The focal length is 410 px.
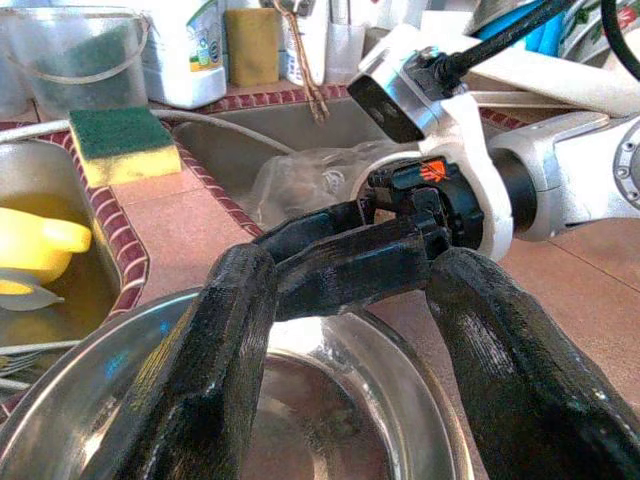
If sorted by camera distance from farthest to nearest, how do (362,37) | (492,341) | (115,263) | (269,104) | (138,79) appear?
(362,37)
(269,104)
(138,79)
(115,263)
(492,341)

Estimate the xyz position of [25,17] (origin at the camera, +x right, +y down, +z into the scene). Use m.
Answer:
(-0.245, -0.181, 0.335)

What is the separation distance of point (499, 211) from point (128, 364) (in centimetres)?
16.9

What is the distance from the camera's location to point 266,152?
0.519 metres

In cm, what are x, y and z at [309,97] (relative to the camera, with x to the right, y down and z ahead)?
(-1.8, -19.0, 54.8)

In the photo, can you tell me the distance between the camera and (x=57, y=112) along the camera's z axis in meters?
0.368

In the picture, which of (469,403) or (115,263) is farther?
(115,263)

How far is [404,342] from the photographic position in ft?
0.536

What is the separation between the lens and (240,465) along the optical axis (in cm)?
7.2

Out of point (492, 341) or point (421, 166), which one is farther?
point (421, 166)

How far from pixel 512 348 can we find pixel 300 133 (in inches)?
20.47

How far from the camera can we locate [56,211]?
0.401 metres

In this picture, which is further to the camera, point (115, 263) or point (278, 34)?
point (278, 34)

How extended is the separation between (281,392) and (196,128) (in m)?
0.356

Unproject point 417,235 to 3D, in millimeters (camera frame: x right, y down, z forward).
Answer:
(31, -1, 132)

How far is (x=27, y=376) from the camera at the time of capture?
34.2cm

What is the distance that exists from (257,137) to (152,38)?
0.151 m

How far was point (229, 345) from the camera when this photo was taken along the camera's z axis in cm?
6.6

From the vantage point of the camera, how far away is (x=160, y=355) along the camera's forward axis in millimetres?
65

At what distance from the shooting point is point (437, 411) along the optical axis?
0.144 metres

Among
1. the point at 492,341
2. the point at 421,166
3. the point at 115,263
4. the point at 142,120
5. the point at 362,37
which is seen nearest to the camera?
the point at 492,341

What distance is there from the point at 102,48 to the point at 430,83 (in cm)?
33.3

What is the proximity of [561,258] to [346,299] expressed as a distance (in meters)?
0.206
